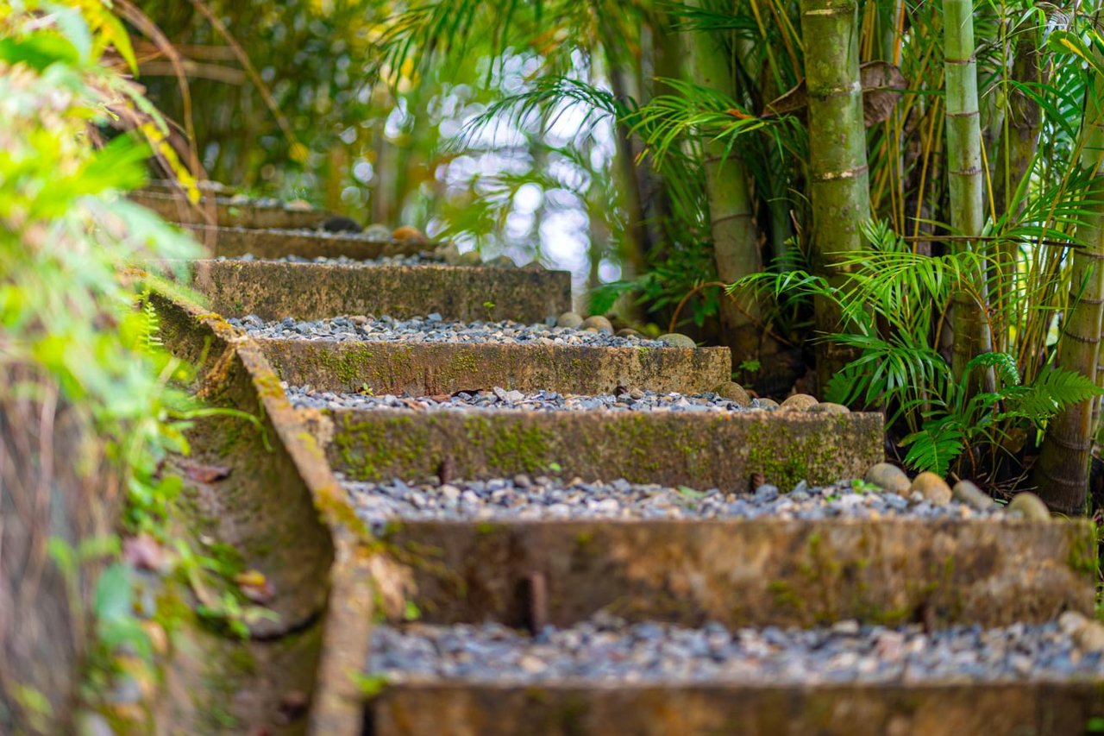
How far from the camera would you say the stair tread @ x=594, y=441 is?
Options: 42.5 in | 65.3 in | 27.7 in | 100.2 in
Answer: 100.2 in
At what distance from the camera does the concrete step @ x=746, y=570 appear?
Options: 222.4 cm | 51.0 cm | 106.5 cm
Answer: 222.4 cm
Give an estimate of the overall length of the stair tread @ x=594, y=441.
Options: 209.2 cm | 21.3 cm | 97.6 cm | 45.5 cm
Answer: 97.6 cm
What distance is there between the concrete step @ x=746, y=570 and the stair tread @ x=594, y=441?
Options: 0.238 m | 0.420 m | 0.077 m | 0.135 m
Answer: 0.420 m
